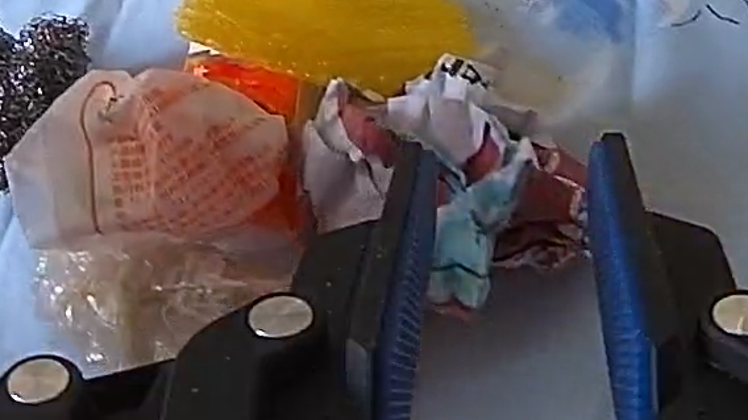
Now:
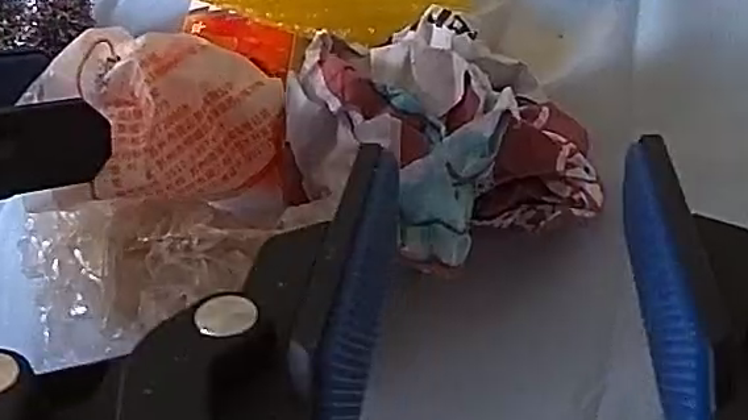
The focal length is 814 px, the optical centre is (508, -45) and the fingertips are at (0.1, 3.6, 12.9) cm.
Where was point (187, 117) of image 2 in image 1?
[190, 150]
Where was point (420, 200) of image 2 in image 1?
[443, 245]
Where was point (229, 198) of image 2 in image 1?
[235, 236]
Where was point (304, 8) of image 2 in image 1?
[315, 56]
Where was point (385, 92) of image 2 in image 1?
[405, 142]
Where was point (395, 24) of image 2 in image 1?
[406, 71]
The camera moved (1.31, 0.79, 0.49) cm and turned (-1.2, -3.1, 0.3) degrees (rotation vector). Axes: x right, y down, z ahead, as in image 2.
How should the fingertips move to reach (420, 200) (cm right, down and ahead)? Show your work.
Same point in image 1: (443, 245)
Lens distortion: small
With the camera's turn undone = (443, 245) rotated by (1.2, 3.1, -0.3) degrees = (489, 225)
Parallax in x = 489 - 420 = 69 px
Pixels from centre = 489 - 508 = -19 px
Depth = (focal length × move right - pixels from centre × move ahead) / parallax = (814 × 1.31 - (-19) × 0.49) / 69 = (1066.34 - (-9.31)) / 69 = 1075.65 / 69 = 15.6 cm
Right of the camera ≈ -1.7 cm
Down from the camera ≈ 4.9 cm
Offset = (right, down, depth) - fingertips = (-1.7, 4.9, 15.6) - (0.1, 3.6, 12.9) = (-1.8, 1.3, 2.7) cm
Between the fingers? no
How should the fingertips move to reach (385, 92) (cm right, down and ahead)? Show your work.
Same point in image 1: (405, 142)
Lens distortion: small
With the camera's turn undone = (405, 142) rotated by (1.2, 3.1, -0.3) degrees = (451, 124)
Parallax in x = 451 - 385 = 66 px
Pixels from centre = 451 - 508 = -57 px
Depth = (focal length × move right - pixels from centre × move ahead) / parallax = (814 × 1.31 - (-57) × 0.49) / 66 = (1066.34 - (-27.93)) / 66 = 1094.27 / 66 = 16.6 cm
Right of the camera = (x - centre x) × depth / focal length = (385 - 508) × 16.6 / 814 = -2.5 cm
Down from the camera = (y - centre y) × depth / focal length = (92 - (-45)) × 16.6 / 814 = 2.8 cm
Offset = (right, down, depth) - fingertips = (-2.5, 2.8, 16.6) - (0.1, 3.6, 12.9) = (-2.6, -0.8, 3.7) cm
Between the fingers? no
